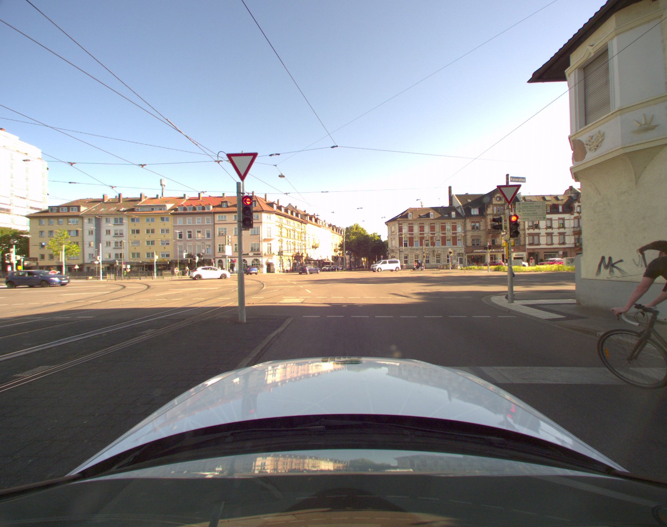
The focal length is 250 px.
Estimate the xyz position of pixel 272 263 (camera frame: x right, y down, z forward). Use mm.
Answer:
(-15622, 320, 59654)

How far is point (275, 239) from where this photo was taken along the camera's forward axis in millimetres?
59608

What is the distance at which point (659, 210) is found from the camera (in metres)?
5.70

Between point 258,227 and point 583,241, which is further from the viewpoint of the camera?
point 258,227

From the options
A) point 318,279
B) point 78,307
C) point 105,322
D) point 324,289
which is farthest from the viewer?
point 318,279

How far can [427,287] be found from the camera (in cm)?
1450

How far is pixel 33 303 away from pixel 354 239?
2377 inches

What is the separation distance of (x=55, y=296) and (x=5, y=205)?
102 meters

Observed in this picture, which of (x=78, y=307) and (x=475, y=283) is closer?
(x=78, y=307)

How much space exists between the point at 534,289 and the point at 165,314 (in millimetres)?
16462

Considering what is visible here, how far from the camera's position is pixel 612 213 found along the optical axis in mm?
6686

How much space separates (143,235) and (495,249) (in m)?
80.5

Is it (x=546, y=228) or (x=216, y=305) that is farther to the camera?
(x=546, y=228)

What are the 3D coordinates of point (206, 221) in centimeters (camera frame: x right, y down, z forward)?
(-3090, -942, 5864)

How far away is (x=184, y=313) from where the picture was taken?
768cm

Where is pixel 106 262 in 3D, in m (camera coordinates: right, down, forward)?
(-53.08, 0.12, 57.14)

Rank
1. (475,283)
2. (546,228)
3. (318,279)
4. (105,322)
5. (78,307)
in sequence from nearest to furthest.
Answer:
(105,322) < (78,307) < (475,283) < (318,279) < (546,228)

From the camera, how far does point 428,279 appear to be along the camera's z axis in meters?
20.0

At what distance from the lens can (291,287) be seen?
52.1ft

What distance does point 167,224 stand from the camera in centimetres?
5850

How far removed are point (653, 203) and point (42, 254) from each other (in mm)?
93658

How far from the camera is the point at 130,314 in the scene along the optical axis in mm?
7576

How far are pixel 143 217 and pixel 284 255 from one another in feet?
110
